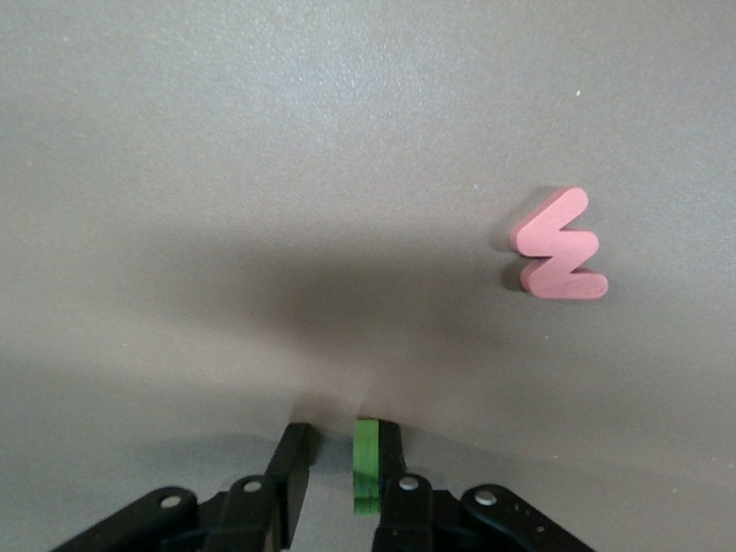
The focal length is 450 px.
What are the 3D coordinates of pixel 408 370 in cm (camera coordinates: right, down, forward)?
(1.3, 3.0, 15.1)

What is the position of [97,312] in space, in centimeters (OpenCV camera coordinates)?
(-8.9, 1.0, 14.4)

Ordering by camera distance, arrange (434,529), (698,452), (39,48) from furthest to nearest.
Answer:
(698,452) > (39,48) > (434,529)

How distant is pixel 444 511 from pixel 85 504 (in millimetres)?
135

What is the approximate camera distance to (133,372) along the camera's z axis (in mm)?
149

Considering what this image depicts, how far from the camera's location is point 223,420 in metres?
0.155

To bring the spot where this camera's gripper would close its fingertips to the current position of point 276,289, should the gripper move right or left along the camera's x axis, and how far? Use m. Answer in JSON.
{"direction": "left", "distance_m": 0.020}

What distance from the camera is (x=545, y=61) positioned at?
0.128m

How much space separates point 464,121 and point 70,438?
0.170 meters

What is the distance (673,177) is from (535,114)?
0.048m

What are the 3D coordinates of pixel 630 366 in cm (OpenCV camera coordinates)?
(8.9, 2.9, 15.2)

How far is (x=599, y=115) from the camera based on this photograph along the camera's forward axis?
0.433 ft

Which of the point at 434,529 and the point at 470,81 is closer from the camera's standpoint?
the point at 434,529

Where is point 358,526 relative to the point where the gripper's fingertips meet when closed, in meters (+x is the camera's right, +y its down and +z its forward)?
(0.005, 0.030, 0.002)

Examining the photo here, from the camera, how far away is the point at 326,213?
13.8cm

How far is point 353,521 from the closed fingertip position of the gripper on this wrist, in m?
0.028

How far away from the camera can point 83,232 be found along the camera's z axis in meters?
0.138

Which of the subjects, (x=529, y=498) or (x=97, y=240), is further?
(x=529, y=498)

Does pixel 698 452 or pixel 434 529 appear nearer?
pixel 434 529

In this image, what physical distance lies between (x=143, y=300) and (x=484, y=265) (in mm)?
111

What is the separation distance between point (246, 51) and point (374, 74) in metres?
0.037

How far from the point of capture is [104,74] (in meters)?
0.127

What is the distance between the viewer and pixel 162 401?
5.99 inches

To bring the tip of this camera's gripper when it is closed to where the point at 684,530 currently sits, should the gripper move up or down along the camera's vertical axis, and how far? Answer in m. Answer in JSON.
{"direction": "down", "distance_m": 0.033}

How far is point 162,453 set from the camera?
15.7cm

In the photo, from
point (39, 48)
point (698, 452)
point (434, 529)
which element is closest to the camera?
point (434, 529)
